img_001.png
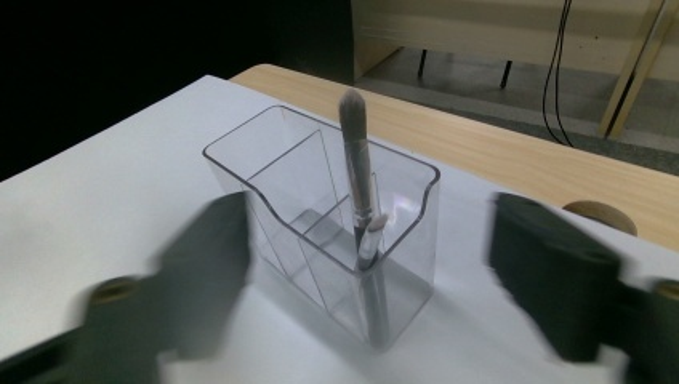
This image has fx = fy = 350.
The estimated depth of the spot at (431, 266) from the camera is 19.5 cm.
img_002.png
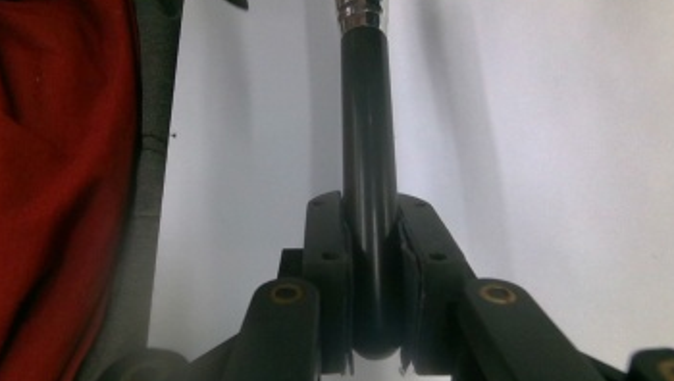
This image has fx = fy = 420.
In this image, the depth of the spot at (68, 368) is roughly 21.8 cm.
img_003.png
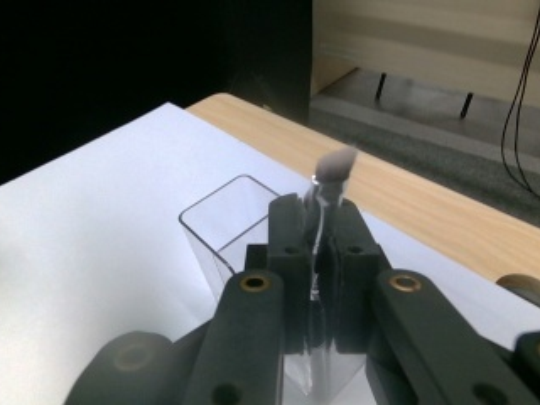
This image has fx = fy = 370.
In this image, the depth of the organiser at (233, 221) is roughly 27.8 cm.
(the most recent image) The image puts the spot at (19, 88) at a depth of 74.9 cm.
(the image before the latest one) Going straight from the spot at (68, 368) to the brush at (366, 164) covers 22.4 cm.
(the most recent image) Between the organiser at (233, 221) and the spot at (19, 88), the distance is 71.9 cm.
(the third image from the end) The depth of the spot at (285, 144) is 24.1 cm.
